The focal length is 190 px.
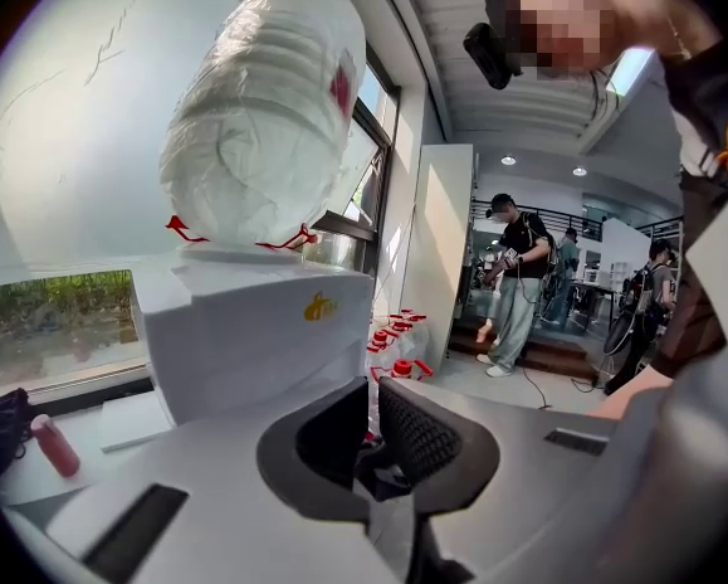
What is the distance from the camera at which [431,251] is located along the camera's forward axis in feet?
4.484

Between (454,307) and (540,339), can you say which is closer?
(454,307)

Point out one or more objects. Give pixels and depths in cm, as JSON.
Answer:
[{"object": "dispenser", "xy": [255, 337], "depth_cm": 12.9}]

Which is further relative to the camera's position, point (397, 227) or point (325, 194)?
point (397, 227)

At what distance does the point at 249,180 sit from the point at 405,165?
1.599 m

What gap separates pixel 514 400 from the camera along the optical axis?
3.696 feet

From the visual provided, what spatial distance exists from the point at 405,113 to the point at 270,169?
1.914m

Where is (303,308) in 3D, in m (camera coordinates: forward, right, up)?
(0.172, -0.056, -0.016)

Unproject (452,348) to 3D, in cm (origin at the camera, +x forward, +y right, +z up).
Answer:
(192.6, 95.4, -61.9)

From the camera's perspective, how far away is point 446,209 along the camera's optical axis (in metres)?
1.265

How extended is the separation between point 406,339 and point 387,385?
1026 mm

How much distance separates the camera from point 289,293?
154mm

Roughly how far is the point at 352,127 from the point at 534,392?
2.531 meters

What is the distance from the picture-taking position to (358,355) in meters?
0.331

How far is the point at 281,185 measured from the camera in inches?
6.95

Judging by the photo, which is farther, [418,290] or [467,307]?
[467,307]

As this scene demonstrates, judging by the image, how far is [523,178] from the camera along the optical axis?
423.3cm

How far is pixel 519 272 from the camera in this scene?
1.371 metres
